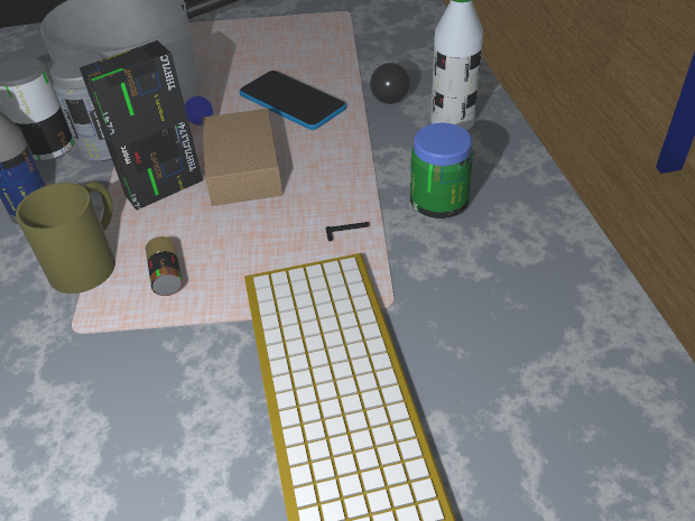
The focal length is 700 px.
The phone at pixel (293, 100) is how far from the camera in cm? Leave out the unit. 100
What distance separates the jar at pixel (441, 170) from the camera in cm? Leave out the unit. 77
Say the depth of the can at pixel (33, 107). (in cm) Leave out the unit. 88
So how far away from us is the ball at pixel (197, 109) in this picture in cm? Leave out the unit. 95
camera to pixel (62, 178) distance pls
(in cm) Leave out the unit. 92
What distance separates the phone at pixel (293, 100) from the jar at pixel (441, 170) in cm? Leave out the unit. 32
